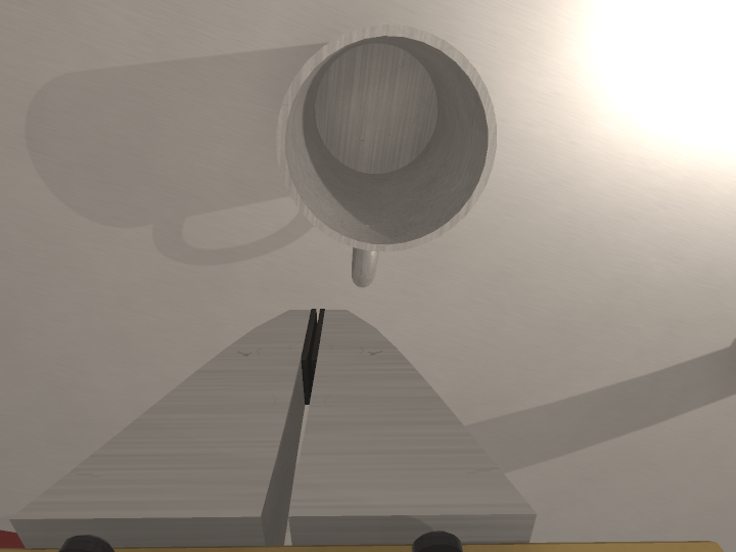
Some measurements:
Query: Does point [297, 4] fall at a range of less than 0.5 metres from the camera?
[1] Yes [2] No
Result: 1
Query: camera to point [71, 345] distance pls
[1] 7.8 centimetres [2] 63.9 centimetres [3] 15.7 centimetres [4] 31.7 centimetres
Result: 4
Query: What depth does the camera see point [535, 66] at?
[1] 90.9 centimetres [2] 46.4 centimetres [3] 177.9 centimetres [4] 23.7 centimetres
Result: 4
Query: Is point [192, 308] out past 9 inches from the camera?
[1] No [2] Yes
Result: 2
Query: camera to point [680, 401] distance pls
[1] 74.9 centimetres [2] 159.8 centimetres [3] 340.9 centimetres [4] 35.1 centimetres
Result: 4
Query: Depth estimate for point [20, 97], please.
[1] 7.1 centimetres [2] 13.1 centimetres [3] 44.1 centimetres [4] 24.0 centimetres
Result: 4
